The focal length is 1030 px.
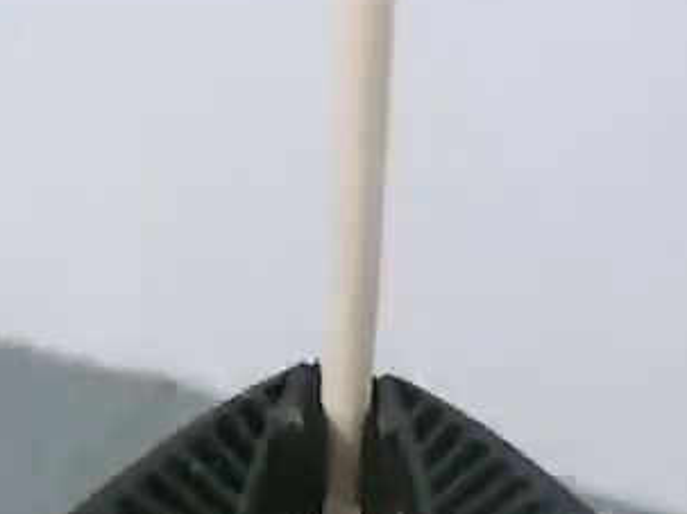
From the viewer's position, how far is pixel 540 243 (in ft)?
1.553

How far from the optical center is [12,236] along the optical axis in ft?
1.938

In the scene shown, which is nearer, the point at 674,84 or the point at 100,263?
the point at 674,84

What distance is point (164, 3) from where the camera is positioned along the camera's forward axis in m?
0.471

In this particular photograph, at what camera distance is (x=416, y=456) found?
0.107 metres

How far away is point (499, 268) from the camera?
49.0 cm

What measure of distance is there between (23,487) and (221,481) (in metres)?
0.442

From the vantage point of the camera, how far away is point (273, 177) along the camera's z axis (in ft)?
1.658

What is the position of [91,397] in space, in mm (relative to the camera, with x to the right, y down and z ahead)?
(-134, 75, 566)

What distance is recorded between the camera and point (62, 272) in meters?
0.593

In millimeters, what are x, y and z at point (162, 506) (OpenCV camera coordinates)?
(-17, 23, 100)

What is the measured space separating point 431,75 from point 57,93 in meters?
0.199

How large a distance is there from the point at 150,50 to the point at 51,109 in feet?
0.247

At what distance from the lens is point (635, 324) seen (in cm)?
47.9

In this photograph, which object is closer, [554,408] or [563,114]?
[563,114]

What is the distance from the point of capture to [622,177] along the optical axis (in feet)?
1.444

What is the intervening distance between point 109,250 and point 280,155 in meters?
0.130

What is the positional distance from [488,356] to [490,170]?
0.352 feet

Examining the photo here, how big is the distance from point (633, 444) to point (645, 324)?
0.074 m

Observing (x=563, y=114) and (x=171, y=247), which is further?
(x=171, y=247)

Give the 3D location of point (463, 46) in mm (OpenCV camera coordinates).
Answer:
(51, -90, 434)
